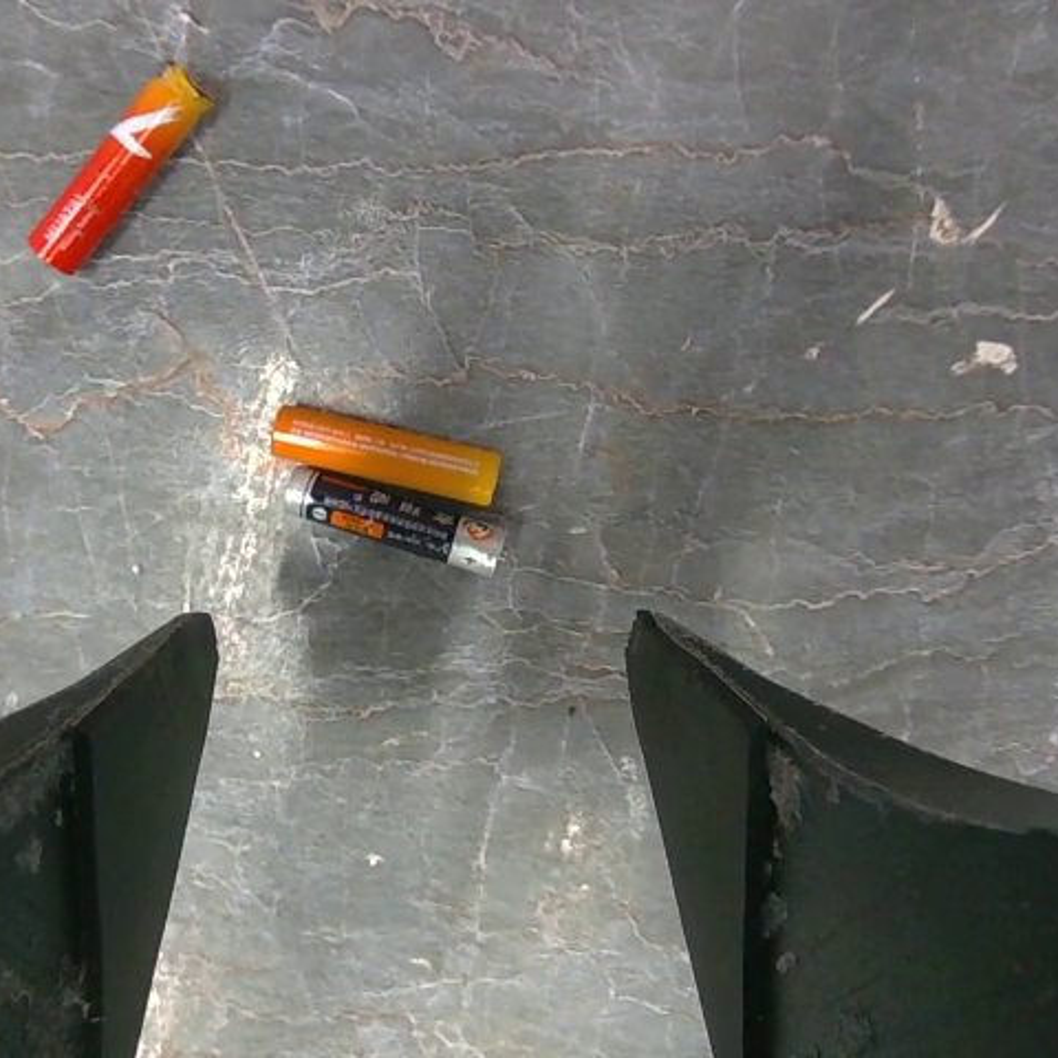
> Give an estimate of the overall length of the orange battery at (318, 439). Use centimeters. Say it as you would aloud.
Four centimetres
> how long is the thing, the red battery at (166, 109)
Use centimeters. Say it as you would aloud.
Four centimetres
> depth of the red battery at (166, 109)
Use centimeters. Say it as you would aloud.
Fifteen centimetres
